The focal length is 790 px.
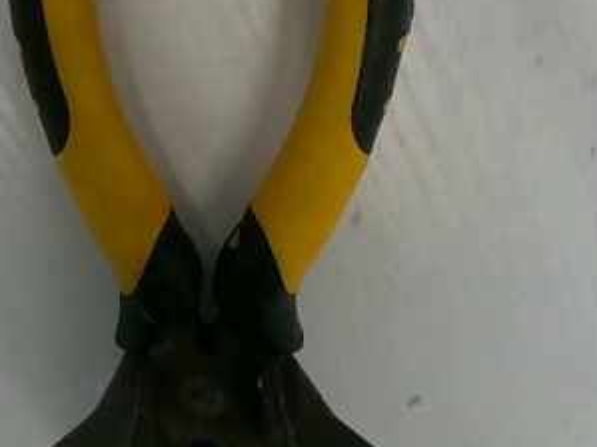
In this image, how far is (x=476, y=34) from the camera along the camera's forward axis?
13.8cm

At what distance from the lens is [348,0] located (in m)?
0.11

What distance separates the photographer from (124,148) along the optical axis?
0.12 meters

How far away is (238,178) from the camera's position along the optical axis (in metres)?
0.14

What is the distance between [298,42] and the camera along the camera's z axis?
0.13 m

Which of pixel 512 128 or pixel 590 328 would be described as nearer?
pixel 512 128

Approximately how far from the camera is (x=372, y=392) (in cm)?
16.4

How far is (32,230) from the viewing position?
0.13m

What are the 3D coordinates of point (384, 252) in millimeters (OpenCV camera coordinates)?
(16, 6, 151)

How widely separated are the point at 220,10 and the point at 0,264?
59mm

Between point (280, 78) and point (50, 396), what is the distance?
2.95 inches

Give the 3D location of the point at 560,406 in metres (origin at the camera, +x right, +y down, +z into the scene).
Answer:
(0.056, 0.040, 0.175)

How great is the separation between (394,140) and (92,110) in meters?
0.06

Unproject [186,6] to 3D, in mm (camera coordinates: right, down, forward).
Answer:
(-18, -35, 125)

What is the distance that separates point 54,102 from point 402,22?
51mm

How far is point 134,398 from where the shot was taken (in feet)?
0.37

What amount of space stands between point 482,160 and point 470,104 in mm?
11

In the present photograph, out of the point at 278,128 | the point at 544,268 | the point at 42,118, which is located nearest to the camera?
the point at 42,118

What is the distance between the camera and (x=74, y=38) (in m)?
0.11

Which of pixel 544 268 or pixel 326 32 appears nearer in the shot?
pixel 326 32

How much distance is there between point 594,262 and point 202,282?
0.08 meters

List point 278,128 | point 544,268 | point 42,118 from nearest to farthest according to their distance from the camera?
point 42,118
point 278,128
point 544,268
